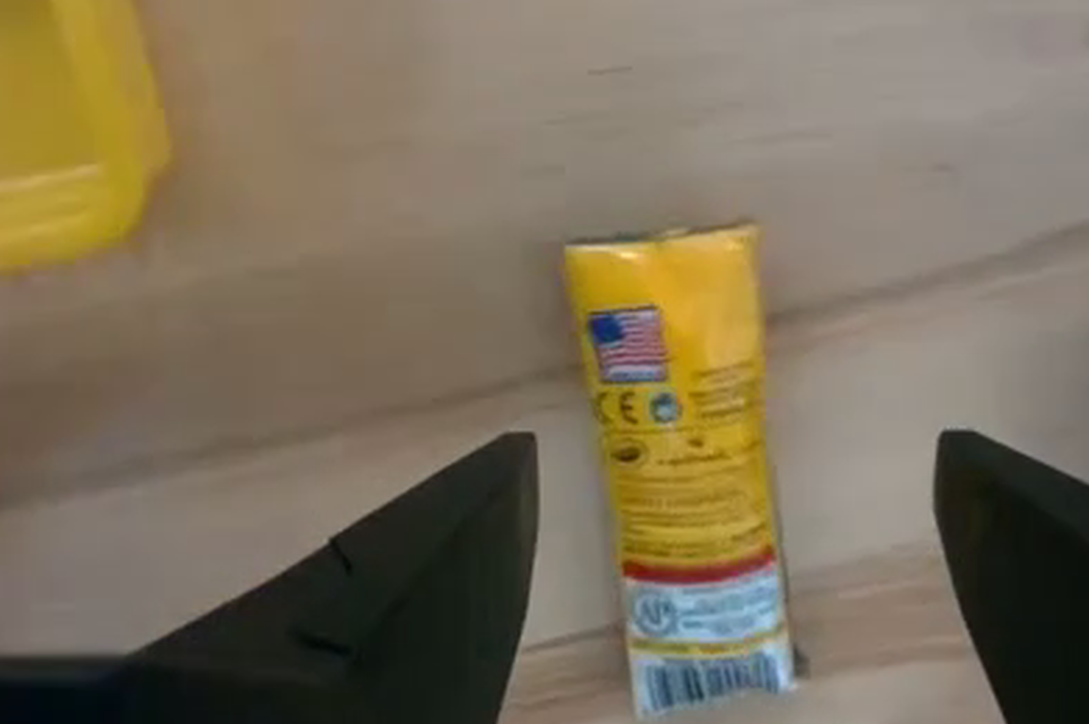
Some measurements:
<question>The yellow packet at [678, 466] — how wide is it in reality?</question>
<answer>roughly 3.1cm</answer>
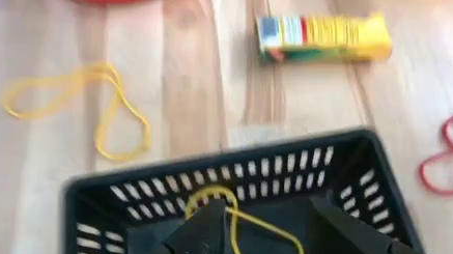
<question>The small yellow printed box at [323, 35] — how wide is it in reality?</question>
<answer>roughly 3.0cm</answer>
